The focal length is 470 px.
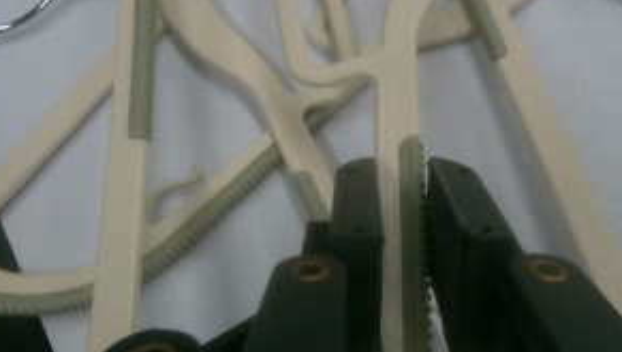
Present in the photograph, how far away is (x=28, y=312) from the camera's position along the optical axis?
5.65 inches

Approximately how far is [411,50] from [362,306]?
0.212 ft

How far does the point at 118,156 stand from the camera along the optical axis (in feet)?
0.367

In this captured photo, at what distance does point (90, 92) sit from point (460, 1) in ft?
0.468

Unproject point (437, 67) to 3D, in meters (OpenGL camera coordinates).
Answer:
(0.047, 0.040, -0.167)

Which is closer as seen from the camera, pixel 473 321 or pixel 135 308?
pixel 473 321

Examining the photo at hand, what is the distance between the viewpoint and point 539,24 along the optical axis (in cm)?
16.9

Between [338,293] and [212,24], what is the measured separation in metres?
0.140

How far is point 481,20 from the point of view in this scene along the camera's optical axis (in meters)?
0.166

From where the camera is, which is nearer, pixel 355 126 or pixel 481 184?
pixel 481 184

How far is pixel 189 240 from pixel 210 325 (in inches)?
1.05

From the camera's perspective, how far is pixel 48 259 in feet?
0.514

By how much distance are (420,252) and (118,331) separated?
0.201ft

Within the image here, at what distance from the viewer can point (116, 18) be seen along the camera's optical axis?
0.618 ft

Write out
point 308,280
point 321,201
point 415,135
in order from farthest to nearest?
1. point 321,201
2. point 415,135
3. point 308,280

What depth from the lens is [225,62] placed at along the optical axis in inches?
6.68

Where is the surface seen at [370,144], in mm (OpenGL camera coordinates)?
(21, 11, -159)

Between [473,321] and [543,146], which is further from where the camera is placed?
[543,146]

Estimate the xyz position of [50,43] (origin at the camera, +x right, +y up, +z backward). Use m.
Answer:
(-0.099, 0.051, -0.187)

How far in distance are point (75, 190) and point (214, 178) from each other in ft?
0.158

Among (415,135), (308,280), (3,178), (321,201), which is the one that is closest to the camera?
(308,280)

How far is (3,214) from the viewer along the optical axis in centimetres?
16.4

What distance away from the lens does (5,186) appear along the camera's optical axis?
0.533ft
